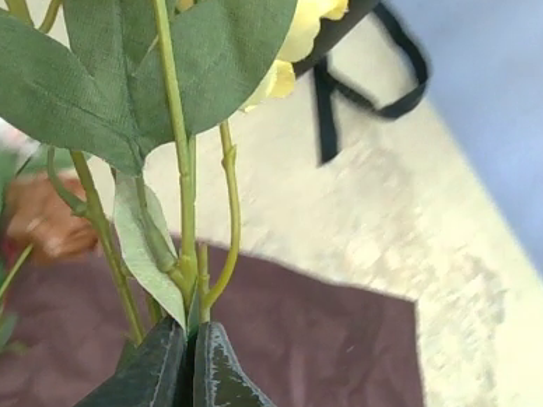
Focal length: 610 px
Find the depth of the spot at (484, 225). Measure in centimetres. 64.1
Find the depth of the spot at (497, 88). Measure in centimetres. 68.2
Find the depth of the spot at (67, 361). Measure in centimetres. 31.5
Find the depth of the spot at (266, 111). Measure in centimetres. 50.1
